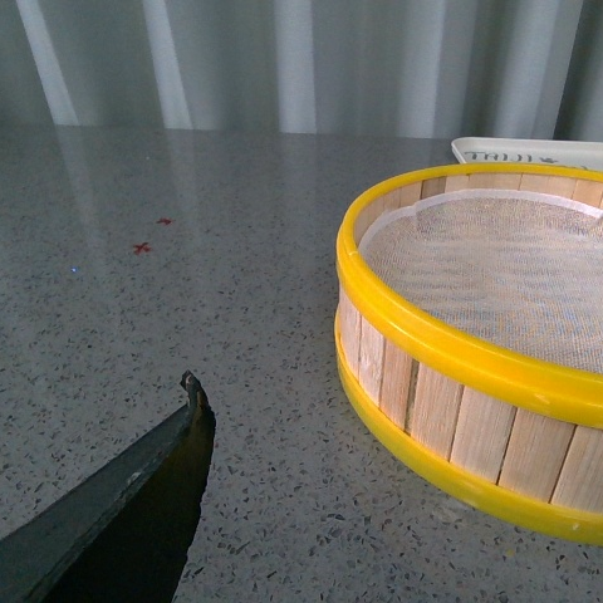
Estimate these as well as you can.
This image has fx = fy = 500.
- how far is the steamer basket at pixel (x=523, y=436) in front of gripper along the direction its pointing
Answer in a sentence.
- The steamer basket at pixel (x=523, y=436) lies ahead of the gripper tips, along the gripper axis, by 4.0 centimetres.
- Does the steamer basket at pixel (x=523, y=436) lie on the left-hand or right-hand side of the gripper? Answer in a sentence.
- The side of the gripper that the steamer basket at pixel (x=523, y=436) is on is the right.
